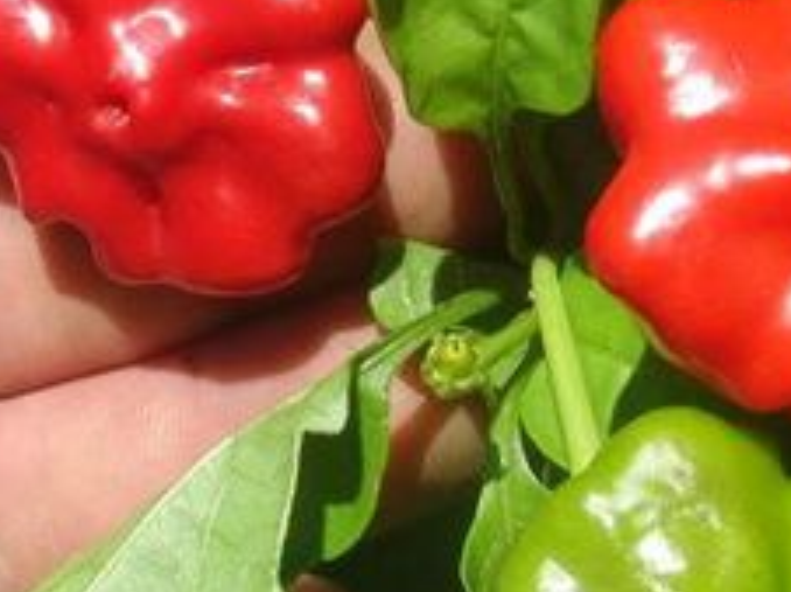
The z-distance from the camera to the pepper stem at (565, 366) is 12.7 in.
